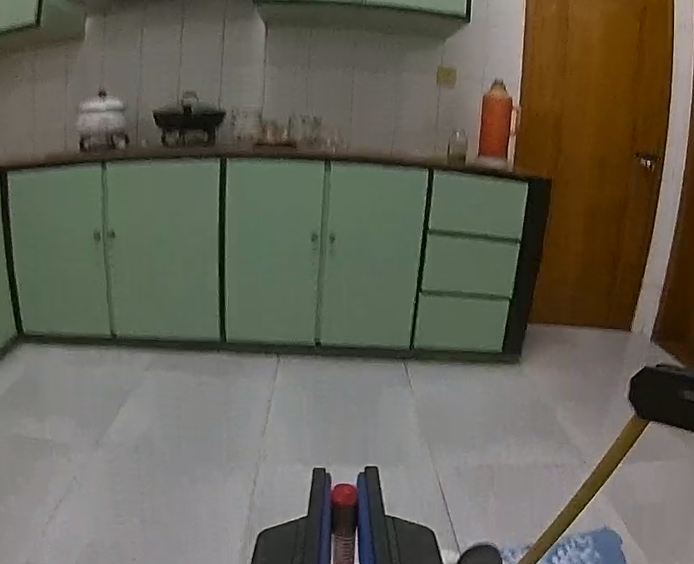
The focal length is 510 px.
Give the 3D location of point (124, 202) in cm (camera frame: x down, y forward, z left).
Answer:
(-31.4, 176.9, 82.4)

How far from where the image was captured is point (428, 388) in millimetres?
1804

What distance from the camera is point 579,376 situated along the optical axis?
6.535 feet

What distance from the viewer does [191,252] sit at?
184.0cm

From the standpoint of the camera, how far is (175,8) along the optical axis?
2.041 meters

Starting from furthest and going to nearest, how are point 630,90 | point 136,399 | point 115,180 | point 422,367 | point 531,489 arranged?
point 630,90 → point 422,367 → point 115,180 → point 136,399 → point 531,489

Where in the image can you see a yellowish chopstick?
(572,508)

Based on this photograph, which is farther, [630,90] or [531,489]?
[630,90]

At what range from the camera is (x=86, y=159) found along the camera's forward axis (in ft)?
5.610

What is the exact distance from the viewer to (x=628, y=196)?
2.392 m

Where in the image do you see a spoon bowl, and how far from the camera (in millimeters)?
(481, 558), 258 millimeters

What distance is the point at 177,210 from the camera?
1.790 m

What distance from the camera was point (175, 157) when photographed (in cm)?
173.1

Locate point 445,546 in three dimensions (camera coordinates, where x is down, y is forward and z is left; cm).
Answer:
(60.5, 105.3, -23.2)

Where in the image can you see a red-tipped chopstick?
[340, 558]

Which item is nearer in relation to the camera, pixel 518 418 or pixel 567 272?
pixel 518 418

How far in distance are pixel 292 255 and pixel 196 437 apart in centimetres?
75.3

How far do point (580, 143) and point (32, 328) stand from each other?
8.818 ft

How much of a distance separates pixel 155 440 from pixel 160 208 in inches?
33.55

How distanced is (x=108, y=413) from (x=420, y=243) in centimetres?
123.4
